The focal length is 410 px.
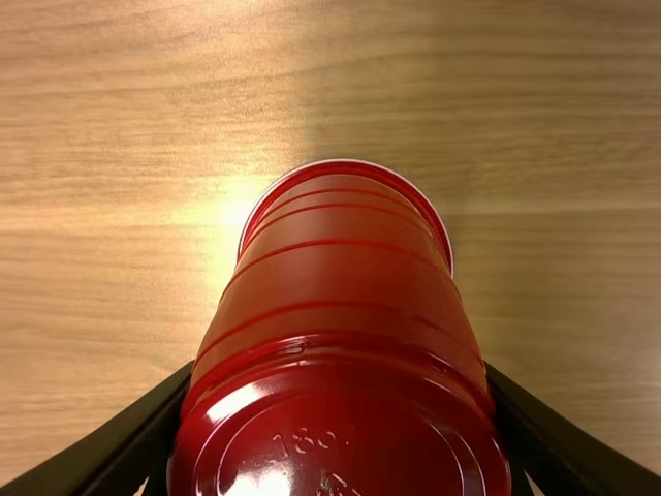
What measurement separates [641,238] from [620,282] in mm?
21

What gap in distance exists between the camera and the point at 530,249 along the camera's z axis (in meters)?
0.173

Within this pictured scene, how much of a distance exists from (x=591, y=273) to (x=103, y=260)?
21.6 cm

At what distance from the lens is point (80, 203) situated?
0.562ft

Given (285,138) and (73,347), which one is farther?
(73,347)

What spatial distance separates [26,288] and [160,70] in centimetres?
12.0

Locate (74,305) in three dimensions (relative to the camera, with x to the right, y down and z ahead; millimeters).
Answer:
(-121, 28, 187)

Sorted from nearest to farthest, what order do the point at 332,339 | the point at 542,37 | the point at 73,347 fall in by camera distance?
the point at 332,339
the point at 542,37
the point at 73,347

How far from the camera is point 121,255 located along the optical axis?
7.04 inches

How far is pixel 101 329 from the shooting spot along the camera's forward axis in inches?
7.52

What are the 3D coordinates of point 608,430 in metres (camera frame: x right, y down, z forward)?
(0.139, 0.093, 0.202)

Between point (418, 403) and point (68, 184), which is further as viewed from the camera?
point (68, 184)

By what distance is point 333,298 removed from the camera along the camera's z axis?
0.231 feet

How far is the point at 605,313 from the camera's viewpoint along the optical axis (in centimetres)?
18.2

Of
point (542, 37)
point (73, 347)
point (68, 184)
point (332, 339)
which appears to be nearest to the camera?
point (332, 339)

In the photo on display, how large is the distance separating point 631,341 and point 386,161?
14.3 centimetres

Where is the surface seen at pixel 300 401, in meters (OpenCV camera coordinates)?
(-0.005, 0.025, 0.064)

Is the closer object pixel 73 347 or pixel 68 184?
pixel 68 184

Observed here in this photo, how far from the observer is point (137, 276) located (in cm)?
18.2

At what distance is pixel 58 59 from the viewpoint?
154mm

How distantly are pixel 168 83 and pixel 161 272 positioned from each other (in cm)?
8.0

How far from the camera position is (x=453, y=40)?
14.8 cm

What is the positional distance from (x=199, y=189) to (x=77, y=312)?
0.087m
